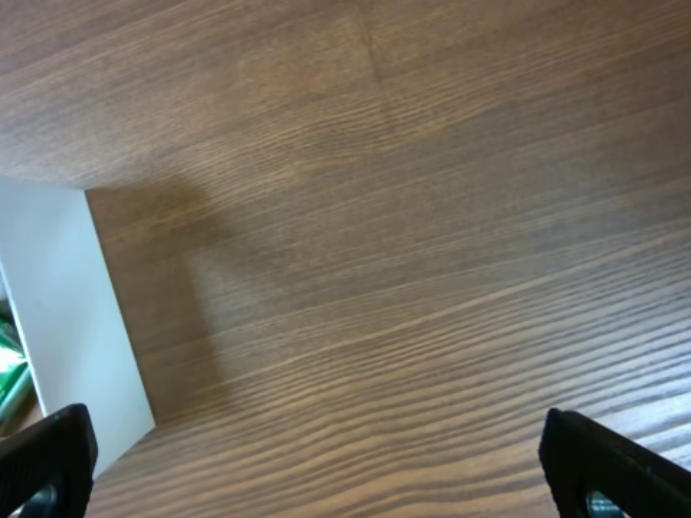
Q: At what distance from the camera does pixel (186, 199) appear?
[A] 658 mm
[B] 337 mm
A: B
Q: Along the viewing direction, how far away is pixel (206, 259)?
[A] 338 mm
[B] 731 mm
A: A
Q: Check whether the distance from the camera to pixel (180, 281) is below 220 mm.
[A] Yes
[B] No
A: B
